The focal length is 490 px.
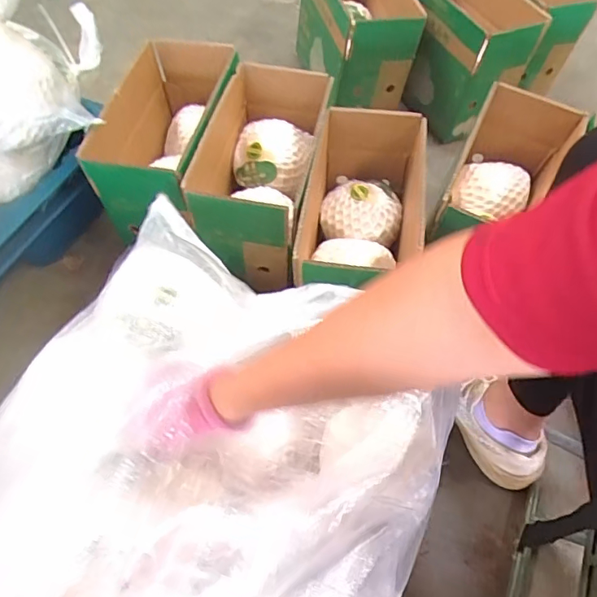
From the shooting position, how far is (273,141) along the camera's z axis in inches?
28.59

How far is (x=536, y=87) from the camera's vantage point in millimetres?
1006

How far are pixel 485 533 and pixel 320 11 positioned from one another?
896 mm

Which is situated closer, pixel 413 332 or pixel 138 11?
pixel 413 332

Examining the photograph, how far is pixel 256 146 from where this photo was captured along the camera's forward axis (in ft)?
2.367

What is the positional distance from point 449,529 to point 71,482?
1.459 feet

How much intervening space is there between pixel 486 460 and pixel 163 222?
0.510 m

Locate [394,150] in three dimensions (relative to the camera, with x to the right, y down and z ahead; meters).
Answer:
(0.143, -0.220, 0.728)

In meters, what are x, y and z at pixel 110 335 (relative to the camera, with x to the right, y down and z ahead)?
(-0.190, 0.037, 0.492)

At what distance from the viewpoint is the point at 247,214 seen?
0.608 metres

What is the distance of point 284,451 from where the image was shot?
1.796 ft

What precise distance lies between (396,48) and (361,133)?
241 millimetres

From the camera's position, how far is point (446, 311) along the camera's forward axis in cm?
28.2

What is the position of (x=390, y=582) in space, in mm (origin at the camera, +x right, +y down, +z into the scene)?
(87, 267, 458)

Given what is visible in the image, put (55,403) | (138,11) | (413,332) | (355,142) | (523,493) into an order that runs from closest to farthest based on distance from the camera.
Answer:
(413,332), (55,403), (523,493), (355,142), (138,11)

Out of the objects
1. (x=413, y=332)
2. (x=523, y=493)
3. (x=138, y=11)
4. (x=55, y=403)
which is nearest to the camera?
(x=413, y=332)

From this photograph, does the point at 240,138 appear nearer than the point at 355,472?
No

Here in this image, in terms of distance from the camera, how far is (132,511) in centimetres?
49.2

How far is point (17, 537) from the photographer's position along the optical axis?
0.436 metres

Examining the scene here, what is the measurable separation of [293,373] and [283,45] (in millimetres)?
997

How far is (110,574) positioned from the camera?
0.460 metres

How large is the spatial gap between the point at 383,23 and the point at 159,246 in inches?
21.33

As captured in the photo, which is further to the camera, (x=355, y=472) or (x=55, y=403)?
(x=55, y=403)
